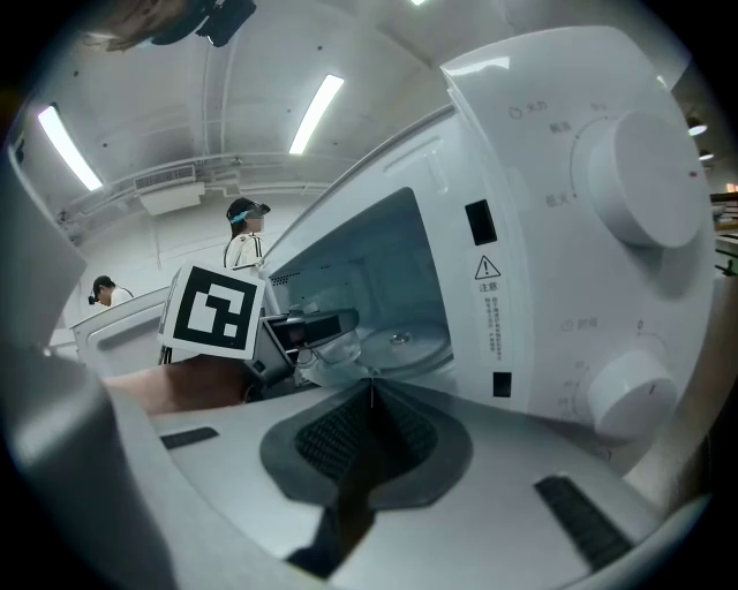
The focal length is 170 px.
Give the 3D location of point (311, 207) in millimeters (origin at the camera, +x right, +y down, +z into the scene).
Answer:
(-59, -85, 156)

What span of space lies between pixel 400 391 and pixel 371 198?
127mm

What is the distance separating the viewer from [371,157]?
0.338 feet

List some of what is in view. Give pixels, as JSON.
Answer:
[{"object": "glass turntable", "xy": [398, 339]}]

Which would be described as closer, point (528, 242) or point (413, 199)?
point (528, 242)

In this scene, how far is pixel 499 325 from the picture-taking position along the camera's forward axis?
0.087 m

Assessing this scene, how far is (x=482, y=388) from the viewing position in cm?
10.4

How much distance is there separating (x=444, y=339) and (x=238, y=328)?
0.855 feet

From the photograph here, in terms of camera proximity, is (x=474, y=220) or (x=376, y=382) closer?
(x=474, y=220)

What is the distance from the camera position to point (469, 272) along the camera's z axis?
91 mm

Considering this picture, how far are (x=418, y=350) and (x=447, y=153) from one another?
9.41 inches

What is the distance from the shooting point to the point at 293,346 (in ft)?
0.499

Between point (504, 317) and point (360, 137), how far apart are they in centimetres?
457.6

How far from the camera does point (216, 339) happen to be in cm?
9.1

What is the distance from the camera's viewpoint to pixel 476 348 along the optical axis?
0.329 ft

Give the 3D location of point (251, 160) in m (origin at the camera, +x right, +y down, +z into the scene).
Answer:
(-1.964, -2.197, 2.099)

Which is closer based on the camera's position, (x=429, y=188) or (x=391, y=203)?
(x=429, y=188)

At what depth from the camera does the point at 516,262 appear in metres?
0.073
